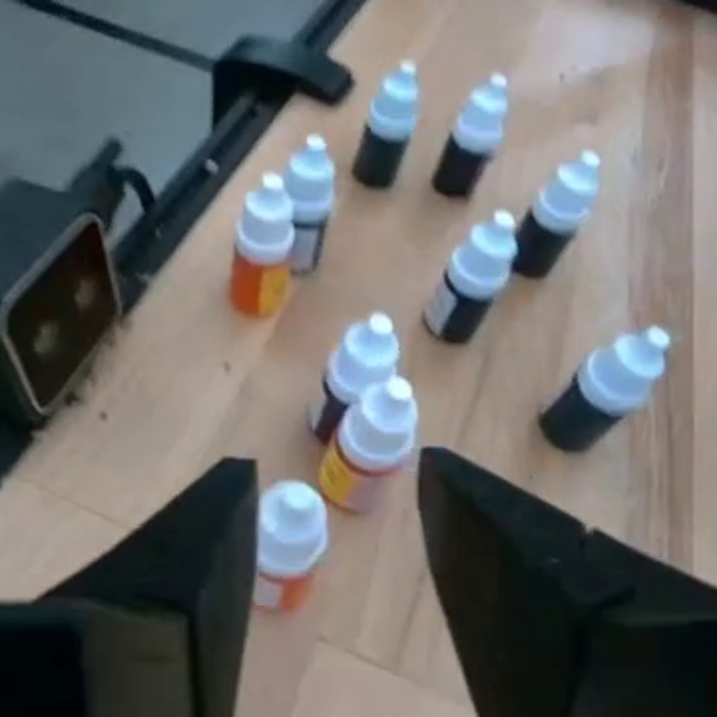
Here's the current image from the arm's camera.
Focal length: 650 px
Is the small bottle located at (x=608, y=391) closer to the image's right edge than to its left edge? Answer: yes
After turning the printed photo 360 degrees, which side of the orange-filled bottle located at (x=263, y=232) is the small bottle located at (x=608, y=391) on, left or right? Answer: right
After turning this image a quarter turn clockwise, is the round white cap located at (x=564, y=200) above or below the orange-filled bottle located at (x=263, y=232)? Answer: below
If this photo were printed as a transparency, would the round white cap located at (x=564, y=200) appear on the left or right when viewed face-up? Answer: right
